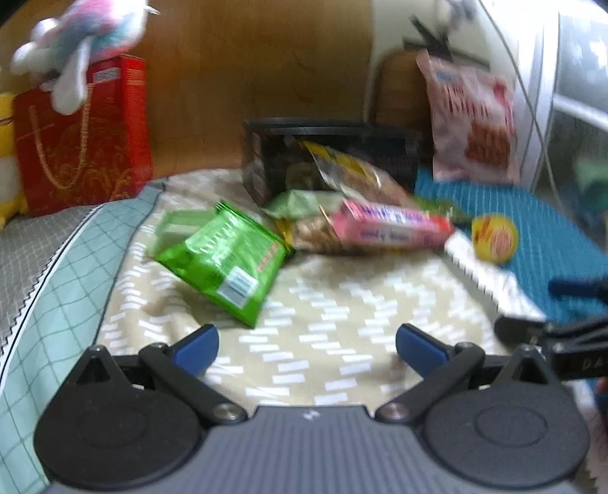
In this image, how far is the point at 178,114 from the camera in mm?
370

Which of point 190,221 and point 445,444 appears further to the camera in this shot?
point 190,221

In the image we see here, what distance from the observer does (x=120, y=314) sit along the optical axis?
0.150m

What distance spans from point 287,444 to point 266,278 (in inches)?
5.32

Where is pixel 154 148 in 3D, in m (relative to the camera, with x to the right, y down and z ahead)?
(-0.258, -0.184, 0.387)

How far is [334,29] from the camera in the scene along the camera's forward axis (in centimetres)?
33.1

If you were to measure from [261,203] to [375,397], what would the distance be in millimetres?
218

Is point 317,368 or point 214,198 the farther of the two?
point 214,198

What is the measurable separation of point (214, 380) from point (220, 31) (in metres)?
0.449

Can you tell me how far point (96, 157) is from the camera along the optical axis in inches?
10.81

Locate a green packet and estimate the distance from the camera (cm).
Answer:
(224,262), 16.6 cm

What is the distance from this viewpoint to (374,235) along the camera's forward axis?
202 mm

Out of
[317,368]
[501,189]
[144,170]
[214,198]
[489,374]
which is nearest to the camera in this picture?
[489,374]

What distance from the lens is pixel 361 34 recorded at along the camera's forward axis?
1.117ft

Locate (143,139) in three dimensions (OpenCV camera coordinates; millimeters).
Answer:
(-252, -182, 343)

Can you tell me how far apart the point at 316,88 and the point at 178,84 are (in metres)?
0.222

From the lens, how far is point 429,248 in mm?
243

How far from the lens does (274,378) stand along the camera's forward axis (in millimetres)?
134
